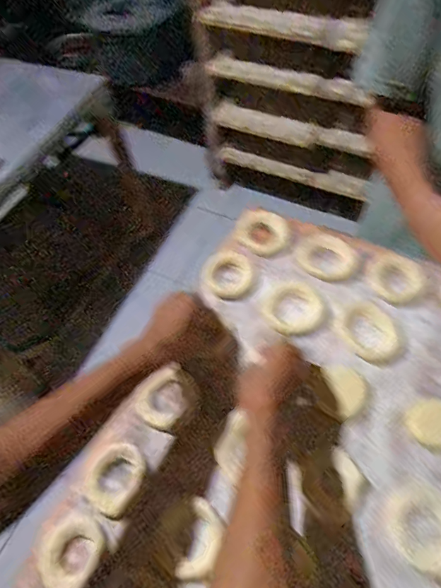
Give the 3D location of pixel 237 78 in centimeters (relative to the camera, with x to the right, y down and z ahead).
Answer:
(5.6, -69.0, 134.1)

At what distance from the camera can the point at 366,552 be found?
451 millimetres

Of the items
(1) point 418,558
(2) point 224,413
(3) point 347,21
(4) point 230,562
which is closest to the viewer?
(4) point 230,562

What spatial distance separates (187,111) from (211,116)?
8.3 cm

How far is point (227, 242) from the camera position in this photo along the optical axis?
0.701 meters

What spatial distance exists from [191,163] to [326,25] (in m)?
0.656

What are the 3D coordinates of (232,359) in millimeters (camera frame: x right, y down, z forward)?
(15, 83, 555)

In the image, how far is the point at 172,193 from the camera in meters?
1.709

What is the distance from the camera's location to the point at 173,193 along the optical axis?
171.6cm

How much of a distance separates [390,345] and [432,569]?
0.244m

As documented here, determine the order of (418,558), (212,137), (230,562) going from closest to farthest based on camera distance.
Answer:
(230,562) < (418,558) < (212,137)

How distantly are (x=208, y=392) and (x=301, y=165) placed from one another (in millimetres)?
1273

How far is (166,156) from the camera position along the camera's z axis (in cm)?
158.0

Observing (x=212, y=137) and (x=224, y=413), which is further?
(x=212, y=137)

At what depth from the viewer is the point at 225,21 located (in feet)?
4.043

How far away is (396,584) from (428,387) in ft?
0.706

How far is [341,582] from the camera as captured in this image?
0.442 metres

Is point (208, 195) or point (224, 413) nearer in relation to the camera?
point (224, 413)

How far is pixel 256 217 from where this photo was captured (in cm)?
68.3

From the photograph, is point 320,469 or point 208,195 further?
point 208,195

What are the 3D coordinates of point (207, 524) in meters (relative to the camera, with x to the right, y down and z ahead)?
(-0.014, 0.249, 0.479)

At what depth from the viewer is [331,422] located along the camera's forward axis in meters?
0.523

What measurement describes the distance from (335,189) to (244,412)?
1.322 meters
